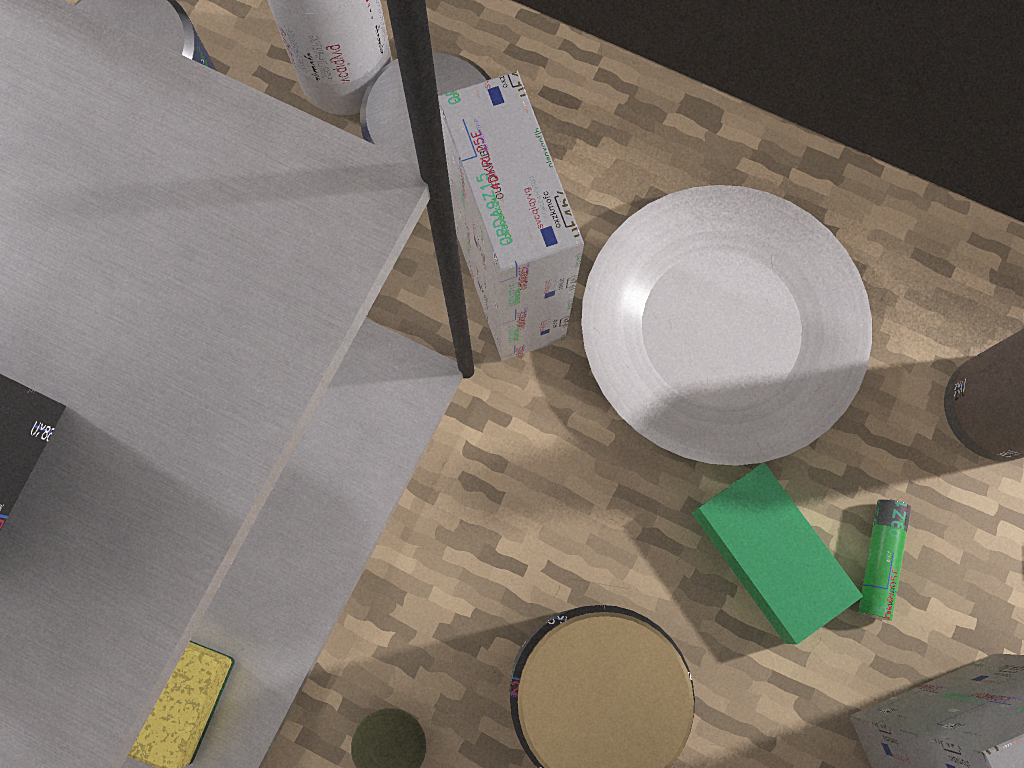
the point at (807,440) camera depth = 24.1 inches.
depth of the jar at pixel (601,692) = 19.4 inches.
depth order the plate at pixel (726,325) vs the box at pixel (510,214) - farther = The plate.
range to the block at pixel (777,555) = 23.3 inches.
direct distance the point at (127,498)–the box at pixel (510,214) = 8.6 inches.
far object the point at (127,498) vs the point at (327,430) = The point at (327,430).
